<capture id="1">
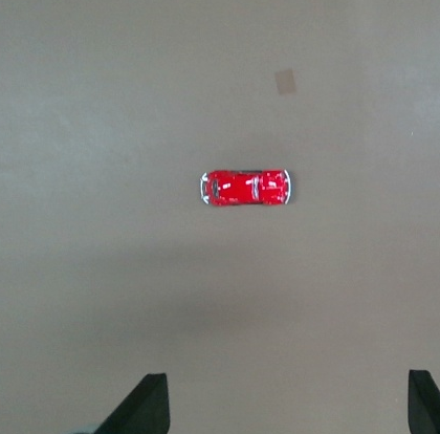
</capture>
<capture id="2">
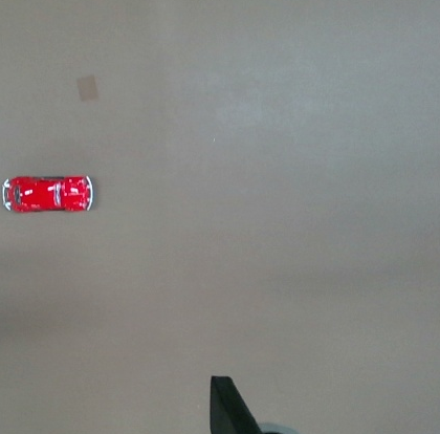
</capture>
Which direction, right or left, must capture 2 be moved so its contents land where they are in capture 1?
right
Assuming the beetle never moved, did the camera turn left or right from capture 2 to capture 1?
left
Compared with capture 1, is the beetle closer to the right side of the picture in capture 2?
no
